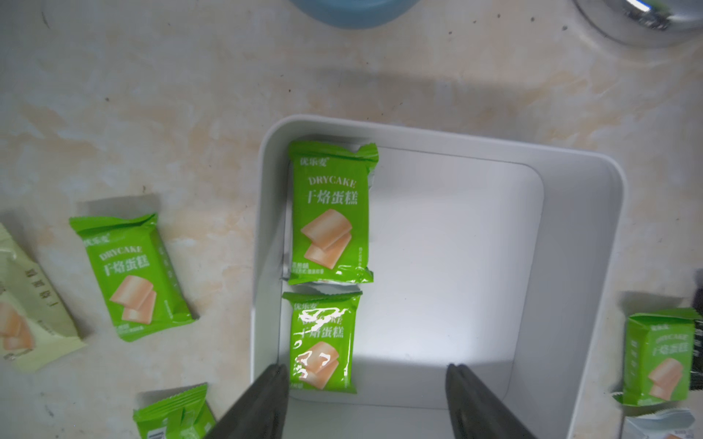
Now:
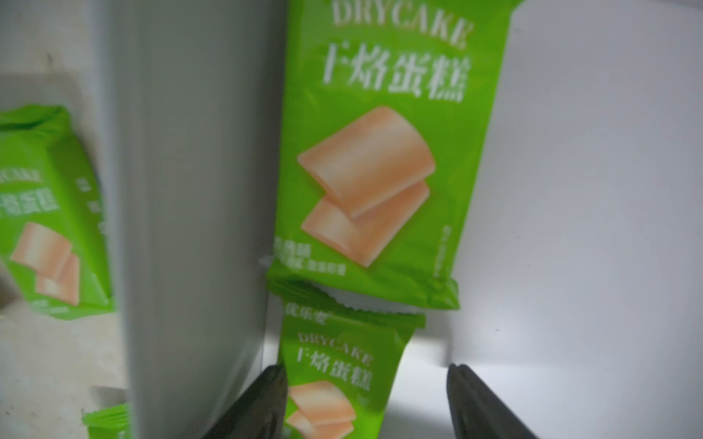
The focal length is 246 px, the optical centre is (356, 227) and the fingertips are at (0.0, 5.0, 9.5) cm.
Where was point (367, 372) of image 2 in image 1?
[341, 327]
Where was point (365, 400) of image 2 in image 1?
[342, 343]
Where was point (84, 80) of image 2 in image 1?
[163, 197]
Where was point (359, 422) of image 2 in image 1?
[340, 357]
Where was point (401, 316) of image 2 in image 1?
[352, 293]
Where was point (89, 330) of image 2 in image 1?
[142, 348]
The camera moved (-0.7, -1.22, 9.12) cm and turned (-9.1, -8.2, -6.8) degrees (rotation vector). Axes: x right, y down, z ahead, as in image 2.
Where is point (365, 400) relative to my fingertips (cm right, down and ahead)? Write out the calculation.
In image 1: (342, 343)
Lens distortion: small
Without the rotation = (342, 343) rotated by (9.1, 8.2, 6.8) degrees = (366, 298)
Disparity in y = 298 − 400 = -102 px
Pixels from centre = 298 − 227 = 71 px
Depth = (focal length × move down − pixels from centre × move ahead) ÷ disparity = (246 × (-1.22) − 71 × 9.12) ÷ (-102) = (-300.12 − 647.52) ÷ (-102) = -947.64 ÷ (-102) = 9.3 cm
Right of the camera ≈ 0.3 cm
Down from the camera ≈ 6.1 cm
Offset = (right, down, depth) − fingertips = (0.3, 6.1, 9.3) − (0.0, 5.0, 9.5) = (0.3, 1.1, -0.2) cm
Is that point where the fingertips would close? yes
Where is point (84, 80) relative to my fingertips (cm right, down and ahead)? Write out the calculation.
In image 1: (163, 197)
Lens distortion: small
Without the rotation = (163, 197) rotated by (9.1, 8.2, 6.8) degrees = (215, 141)
Disparity in x = 215 − 84 = 131 px
Pixels from centre = 215 − 356 = -141 px
Depth = (focal length × move right − pixels from centre × move ahead) ÷ disparity = (246 × (-0.7) − (-141) × 9.12) ÷ 131 = (-172.2 − (-1285.92)) ÷ 131 = 1113.72 ÷ 131 = 8.5 cm
Right of the camera ≈ -9.4 cm
Down from the camera ≈ -4.8 cm
Offset = (right, down, depth) − fingertips = (-9.4, -4.8, 8.5) − (0.0, 5.0, 9.5) = (-9.4, -9.8, -1.0) cm
Is that point where the fingertips would close? no
